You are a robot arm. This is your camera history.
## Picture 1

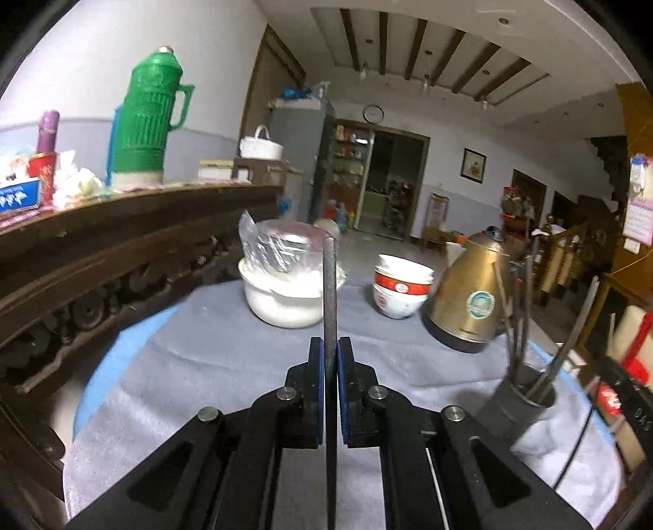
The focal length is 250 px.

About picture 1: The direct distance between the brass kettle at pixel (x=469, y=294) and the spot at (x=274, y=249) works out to 0.320 meters.
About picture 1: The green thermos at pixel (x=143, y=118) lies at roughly 0.314 meters from the camera.
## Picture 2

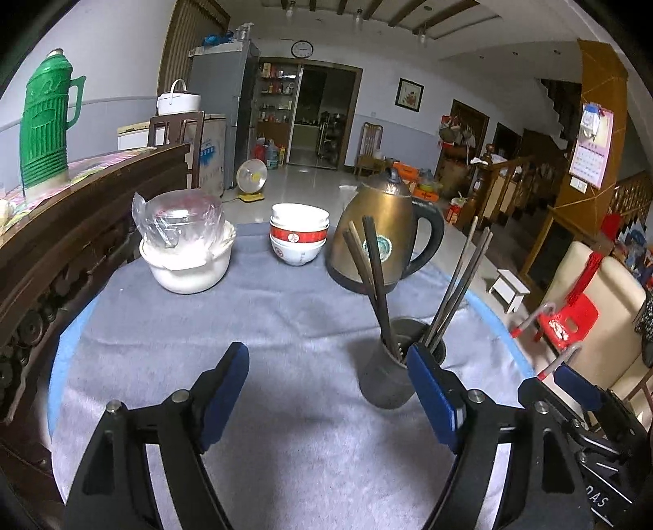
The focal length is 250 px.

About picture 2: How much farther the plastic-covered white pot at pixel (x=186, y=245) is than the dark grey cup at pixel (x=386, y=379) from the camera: 0.076 meters.
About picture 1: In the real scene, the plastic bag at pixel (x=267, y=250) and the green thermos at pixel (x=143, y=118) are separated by 0.392 meters, point to point.
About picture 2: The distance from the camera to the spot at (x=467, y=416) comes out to 0.065 meters.
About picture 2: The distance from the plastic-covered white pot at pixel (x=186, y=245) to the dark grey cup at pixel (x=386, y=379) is 0.331 meters.
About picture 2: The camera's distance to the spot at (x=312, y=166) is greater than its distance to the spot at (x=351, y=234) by 4.135 meters.
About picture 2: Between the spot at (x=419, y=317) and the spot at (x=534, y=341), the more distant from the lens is the spot at (x=534, y=341).
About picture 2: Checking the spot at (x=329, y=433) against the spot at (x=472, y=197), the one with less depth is the spot at (x=329, y=433).
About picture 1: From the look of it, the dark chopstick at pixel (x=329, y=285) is 0.121 meters from the camera.
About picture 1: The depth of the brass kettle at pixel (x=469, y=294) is 0.370 meters.
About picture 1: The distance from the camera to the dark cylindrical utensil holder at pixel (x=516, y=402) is 0.167 meters.
